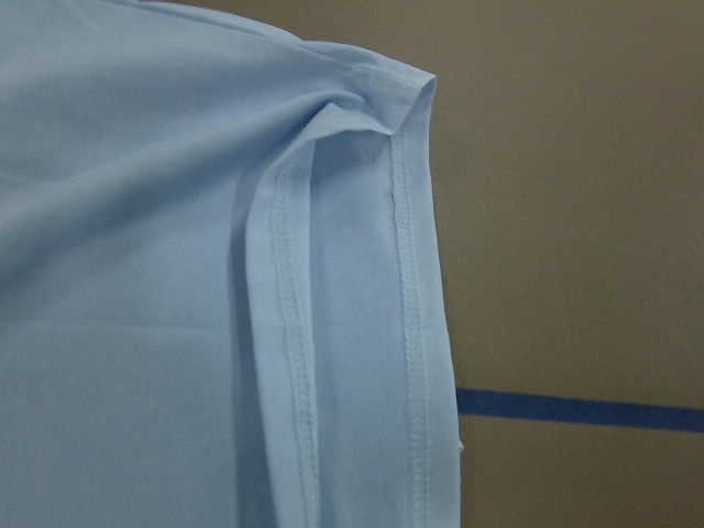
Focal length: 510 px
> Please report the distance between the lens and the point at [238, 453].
168 millimeters.
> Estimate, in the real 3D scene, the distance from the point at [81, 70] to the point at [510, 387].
216 millimeters.
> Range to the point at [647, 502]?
201 millimeters.
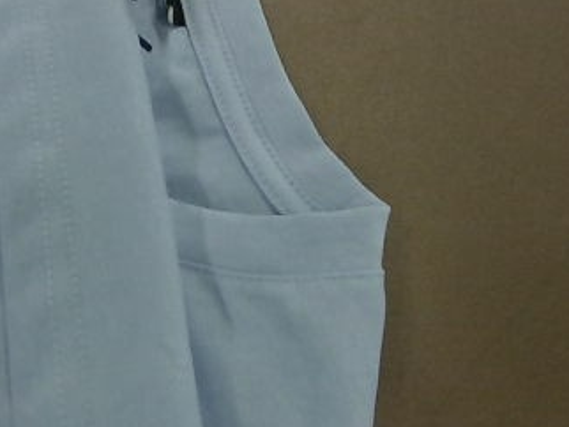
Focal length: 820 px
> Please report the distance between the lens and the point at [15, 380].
207 millimeters.
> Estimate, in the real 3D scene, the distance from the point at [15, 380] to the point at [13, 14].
113 millimeters.
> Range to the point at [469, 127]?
249 millimeters.
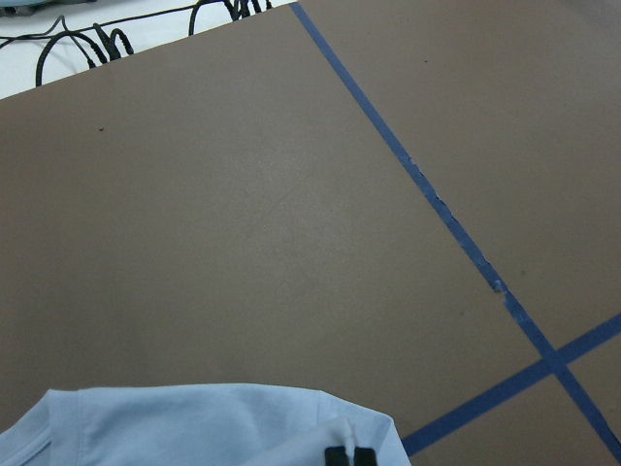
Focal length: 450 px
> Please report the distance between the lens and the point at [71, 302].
308 millimeters.
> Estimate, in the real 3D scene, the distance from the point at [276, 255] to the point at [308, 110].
141 millimeters.
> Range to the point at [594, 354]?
284 millimeters.
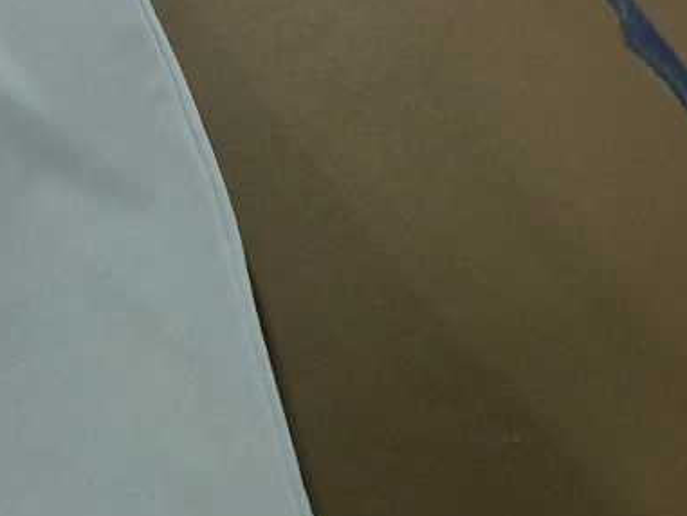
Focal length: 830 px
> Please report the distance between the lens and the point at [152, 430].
233 millimeters.
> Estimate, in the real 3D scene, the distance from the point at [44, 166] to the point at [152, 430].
97 millimeters.
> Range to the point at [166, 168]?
260 millimeters.
